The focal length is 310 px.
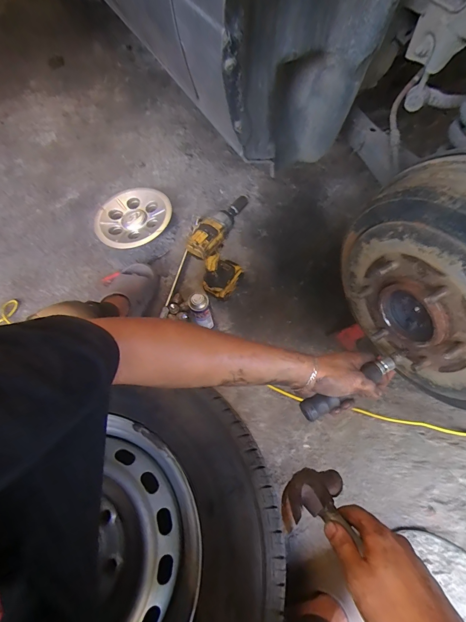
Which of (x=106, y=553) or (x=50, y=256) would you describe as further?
(x=50, y=256)

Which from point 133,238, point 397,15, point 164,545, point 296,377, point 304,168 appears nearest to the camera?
point 296,377

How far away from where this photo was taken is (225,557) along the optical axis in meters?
0.464

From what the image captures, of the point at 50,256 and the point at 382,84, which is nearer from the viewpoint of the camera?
the point at 50,256

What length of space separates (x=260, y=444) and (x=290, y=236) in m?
0.626

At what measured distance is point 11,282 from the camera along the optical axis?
104.1 centimetres

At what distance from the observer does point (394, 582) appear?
26.6cm

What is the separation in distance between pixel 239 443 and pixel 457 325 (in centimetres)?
37.8

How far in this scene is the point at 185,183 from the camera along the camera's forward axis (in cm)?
115.9

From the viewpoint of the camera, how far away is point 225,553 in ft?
1.528

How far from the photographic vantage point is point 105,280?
0.931 meters

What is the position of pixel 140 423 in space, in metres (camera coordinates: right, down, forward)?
(-0.167, 0.203, 0.559)

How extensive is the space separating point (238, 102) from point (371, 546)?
624 millimetres

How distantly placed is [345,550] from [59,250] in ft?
3.603

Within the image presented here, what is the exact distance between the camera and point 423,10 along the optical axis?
0.473m

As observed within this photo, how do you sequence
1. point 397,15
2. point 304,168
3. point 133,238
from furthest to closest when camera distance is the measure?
point 304,168 > point 133,238 > point 397,15

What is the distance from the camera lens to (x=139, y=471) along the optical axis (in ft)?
1.775

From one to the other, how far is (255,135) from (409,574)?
0.673m

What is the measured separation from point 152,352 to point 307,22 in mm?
523

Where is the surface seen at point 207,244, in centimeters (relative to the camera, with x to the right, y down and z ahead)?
(-5.7, -14.8, 68.9)

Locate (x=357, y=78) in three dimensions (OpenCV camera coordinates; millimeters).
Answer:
(226, -421, 560)

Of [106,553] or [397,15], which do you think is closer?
[106,553]

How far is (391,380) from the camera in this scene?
76.5 cm
